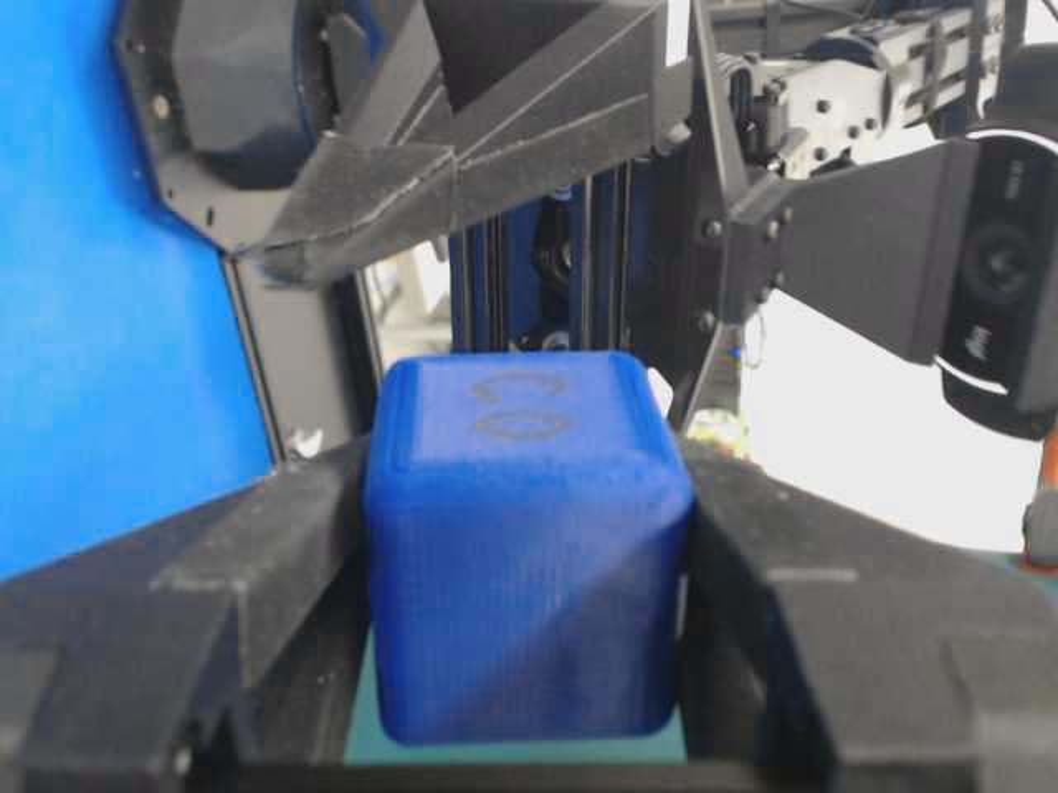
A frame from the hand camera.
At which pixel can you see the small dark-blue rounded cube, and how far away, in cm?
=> (528, 564), 11.4 cm
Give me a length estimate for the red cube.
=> Not in frame.
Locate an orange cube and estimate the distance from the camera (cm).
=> Not visible.
